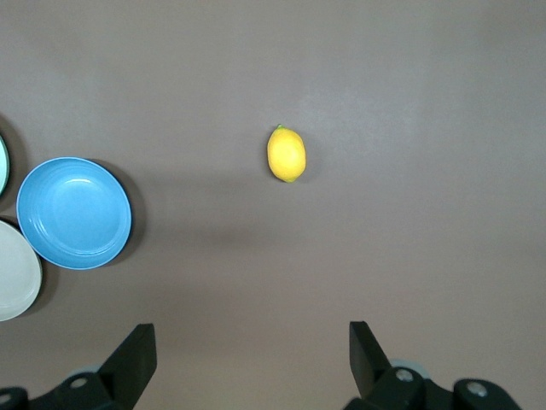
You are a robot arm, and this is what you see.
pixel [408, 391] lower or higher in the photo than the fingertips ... lower
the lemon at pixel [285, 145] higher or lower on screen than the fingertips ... higher
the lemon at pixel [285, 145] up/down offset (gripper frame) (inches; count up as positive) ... +4.4
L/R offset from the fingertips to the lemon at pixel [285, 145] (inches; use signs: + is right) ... +1.2
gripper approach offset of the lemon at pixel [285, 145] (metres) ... 0.365
